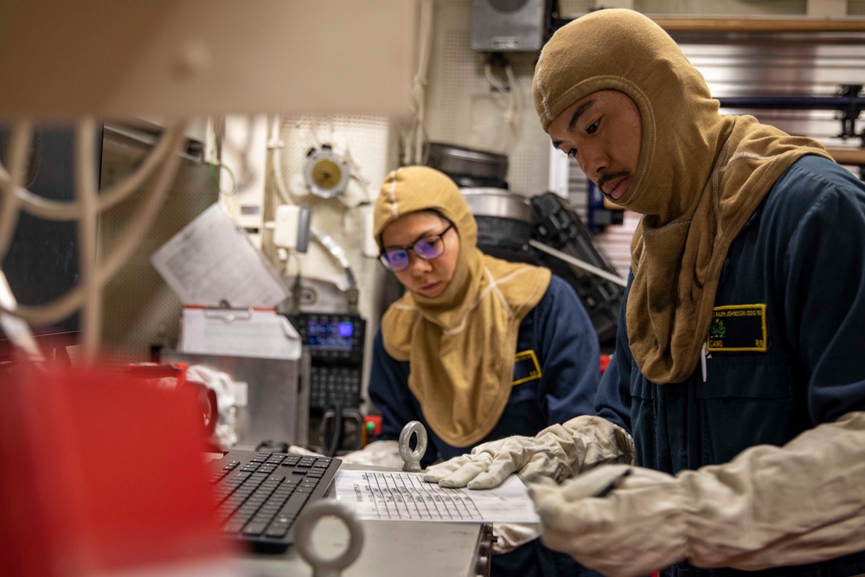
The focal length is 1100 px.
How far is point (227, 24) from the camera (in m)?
0.801
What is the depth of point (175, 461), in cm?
79.5
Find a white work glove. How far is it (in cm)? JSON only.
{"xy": [538, 455], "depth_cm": 143.3}
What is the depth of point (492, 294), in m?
2.137
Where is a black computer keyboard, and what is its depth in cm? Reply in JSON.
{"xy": [268, 493], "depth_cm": 119.6}
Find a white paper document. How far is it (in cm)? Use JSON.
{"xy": [432, 499], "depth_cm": 128.7}
